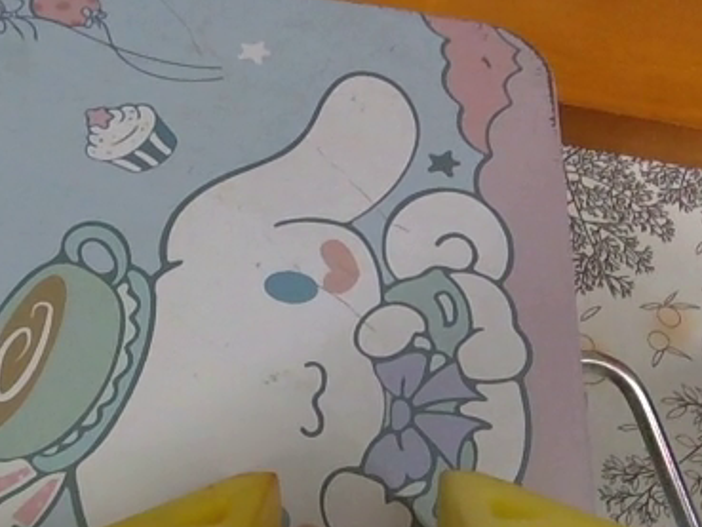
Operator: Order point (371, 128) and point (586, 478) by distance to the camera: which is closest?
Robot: Point (586, 478)
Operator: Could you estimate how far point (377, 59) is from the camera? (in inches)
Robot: ~5.7 inches
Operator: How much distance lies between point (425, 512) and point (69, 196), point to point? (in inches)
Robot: ~2.9 inches
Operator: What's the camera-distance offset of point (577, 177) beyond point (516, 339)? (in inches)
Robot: ~4.5 inches
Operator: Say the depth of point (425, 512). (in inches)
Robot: ~4.0 inches
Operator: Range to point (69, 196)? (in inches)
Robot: ~4.6 inches
